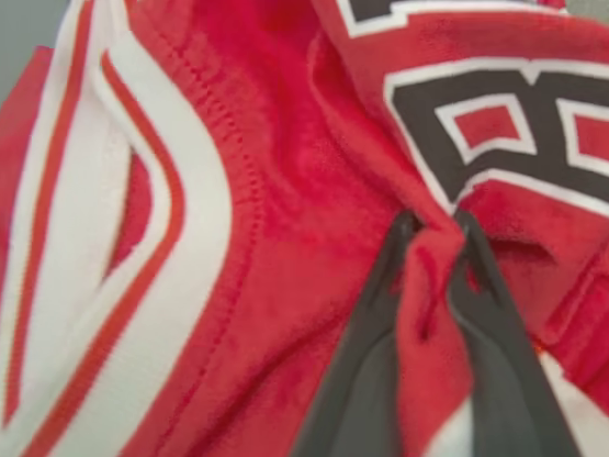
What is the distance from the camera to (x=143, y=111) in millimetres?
147

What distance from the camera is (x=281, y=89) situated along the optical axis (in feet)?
0.459

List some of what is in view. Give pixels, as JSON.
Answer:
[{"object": "garment", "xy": [243, 182]}]

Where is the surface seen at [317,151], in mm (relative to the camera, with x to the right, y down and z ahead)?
(4, -19, 132)

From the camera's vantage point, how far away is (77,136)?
15.6cm

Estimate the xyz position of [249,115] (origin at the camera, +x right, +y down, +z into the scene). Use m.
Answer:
(-0.013, -0.029, 0.140)

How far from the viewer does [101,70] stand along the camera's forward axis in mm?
154

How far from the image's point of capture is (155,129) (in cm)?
14.4

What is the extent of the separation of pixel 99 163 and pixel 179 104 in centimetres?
2.5

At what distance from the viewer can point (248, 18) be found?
147 millimetres

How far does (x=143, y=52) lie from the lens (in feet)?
0.501

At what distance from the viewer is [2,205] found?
0.546ft
